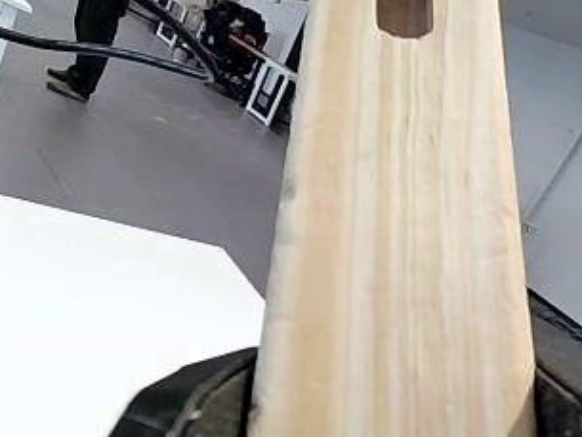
Prompt: Work out how far the surface at (103, 241) is from the camera's viewpoint. (Unit: inches) Round it.
Response: 31in.

Prompt: Could you check if the surface at (483, 117) is closer to the camera than 8in? Answer yes or no.
Response: Yes.

Prompt: At what distance from the camera does the pale straw-coloured seat board near (392, 249) appear? (Unit: inches) Round it.
Response: 4in.

Prompt: Is the surface at (159, 254) at a shallower depth than the surface at (313, 243)? Answer yes or no.
Response: No.

